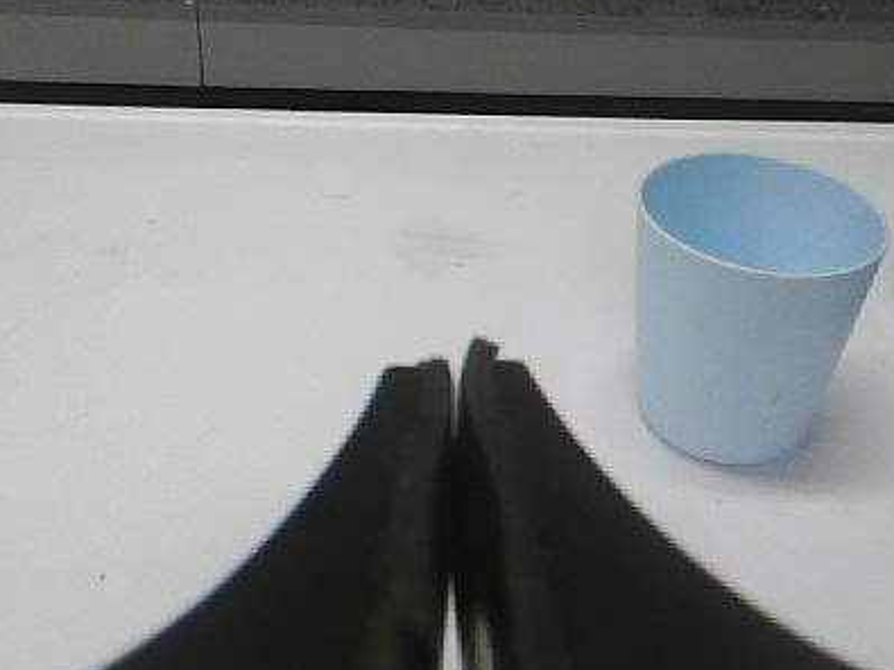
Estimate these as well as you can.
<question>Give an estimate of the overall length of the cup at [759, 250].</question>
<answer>102 mm.</answer>
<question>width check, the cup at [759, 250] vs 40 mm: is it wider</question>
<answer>Yes.</answer>
